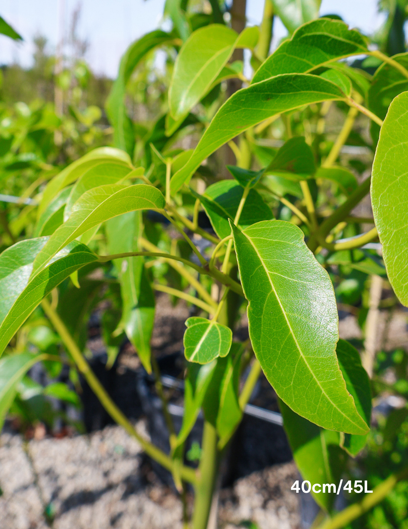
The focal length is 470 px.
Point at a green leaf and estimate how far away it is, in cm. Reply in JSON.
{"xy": [294, 324], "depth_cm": 25.7}
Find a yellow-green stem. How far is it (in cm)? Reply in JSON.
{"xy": [106, 397], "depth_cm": 57.5}
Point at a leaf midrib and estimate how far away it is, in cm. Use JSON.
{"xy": [294, 334], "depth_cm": 25.7}
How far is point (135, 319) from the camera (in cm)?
40.6
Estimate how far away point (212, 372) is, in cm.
40.5
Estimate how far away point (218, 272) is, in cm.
31.1
